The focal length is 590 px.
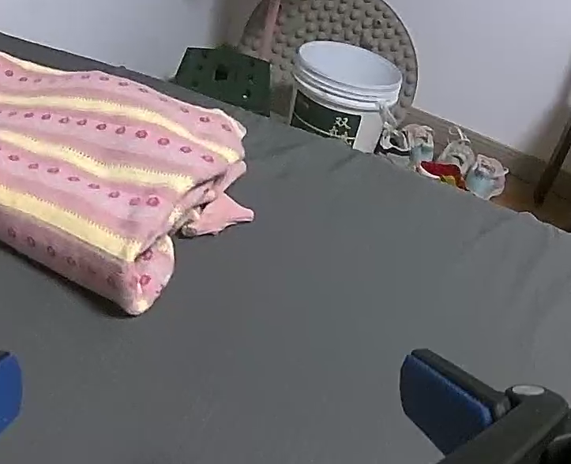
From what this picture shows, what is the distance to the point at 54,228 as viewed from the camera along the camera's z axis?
316mm

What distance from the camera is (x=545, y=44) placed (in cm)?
142.3

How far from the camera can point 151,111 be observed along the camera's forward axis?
1.274ft

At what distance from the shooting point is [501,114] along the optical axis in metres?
1.576

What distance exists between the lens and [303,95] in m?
1.279

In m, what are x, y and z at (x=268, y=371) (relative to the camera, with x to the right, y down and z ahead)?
(-0.009, 0.076, 0.318)

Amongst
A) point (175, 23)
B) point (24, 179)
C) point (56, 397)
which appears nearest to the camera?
point (56, 397)

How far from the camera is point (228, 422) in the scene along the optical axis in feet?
0.937

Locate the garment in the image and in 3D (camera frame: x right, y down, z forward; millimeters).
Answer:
(60, 168), at (-140, -40, 348)

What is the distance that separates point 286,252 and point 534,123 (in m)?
1.387

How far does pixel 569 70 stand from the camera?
1.432 m

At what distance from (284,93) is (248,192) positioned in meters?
0.913

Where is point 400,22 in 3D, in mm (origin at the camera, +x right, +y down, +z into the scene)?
(323, -565, 1520)

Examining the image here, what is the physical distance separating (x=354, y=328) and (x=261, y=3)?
1.396 metres

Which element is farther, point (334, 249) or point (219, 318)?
point (334, 249)

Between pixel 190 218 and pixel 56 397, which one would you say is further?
pixel 190 218

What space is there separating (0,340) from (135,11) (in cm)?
105.1

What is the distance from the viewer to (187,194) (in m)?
0.345
